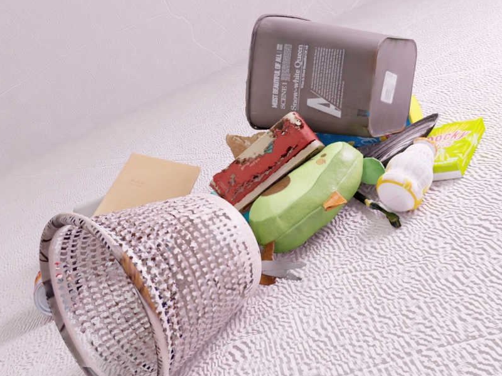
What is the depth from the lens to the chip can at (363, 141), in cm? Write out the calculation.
Edge pixels: (323, 144), (420, 106)
Physical size across the view ≈ 18.8 cm
Size in the image = sqrt((420 - 323)^2 + (144 - 106)^2) = 104 px
Focal length ≈ 580 px
Distance from the camera = focal length * physical size / size in the image = 580 * 18.8 / 104 = 104.8 cm
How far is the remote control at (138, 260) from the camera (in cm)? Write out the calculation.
Edge pixels: (93, 264), (156, 264)
Physical size across the view ≈ 10.9 cm
Size in the image = 156 - 93 = 63 px
Distance from the camera = focal length * physical size / size in the image = 580 * 10.9 / 63 = 100.3 cm
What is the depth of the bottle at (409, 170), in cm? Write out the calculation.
Edge pixels: (428, 139), (387, 209)
Physical size across the view ≈ 10.9 cm
Size in the image = sqrt((428 - 387)^2 + (209 - 139)^2) = 81 px
Distance from the camera = focal length * physical size / size in the image = 580 * 10.9 / 81 = 78.0 cm
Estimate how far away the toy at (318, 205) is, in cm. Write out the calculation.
Edge pixels: (360, 152), (262, 273)
Physical size across the view ≈ 22.0 cm
Size in the image = sqrt((360 - 262)^2 + (273 - 152)^2) = 156 px
Distance from the camera = focal length * physical size / size in the image = 580 * 22.0 / 156 = 81.8 cm
